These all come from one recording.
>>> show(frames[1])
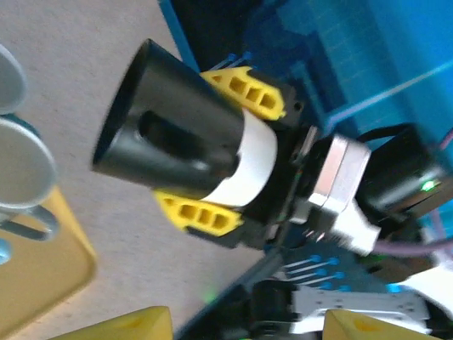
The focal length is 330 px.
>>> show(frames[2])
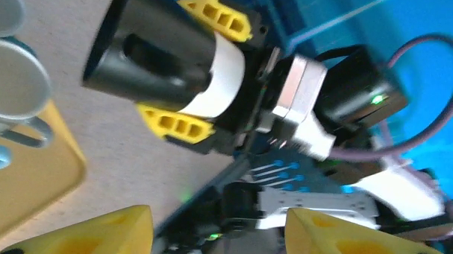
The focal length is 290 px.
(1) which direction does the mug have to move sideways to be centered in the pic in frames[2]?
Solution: right
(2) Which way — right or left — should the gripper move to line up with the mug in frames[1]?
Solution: left
